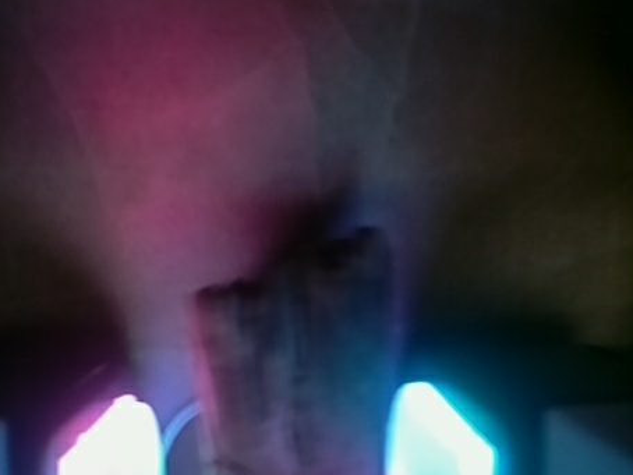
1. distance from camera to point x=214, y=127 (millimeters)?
73 millimeters
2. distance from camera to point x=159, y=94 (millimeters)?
70 millimeters
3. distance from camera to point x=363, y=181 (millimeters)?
78 millimeters
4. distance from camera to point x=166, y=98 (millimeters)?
70 millimeters
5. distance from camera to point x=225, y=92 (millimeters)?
72 millimeters
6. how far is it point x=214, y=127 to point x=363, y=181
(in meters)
0.026 meters
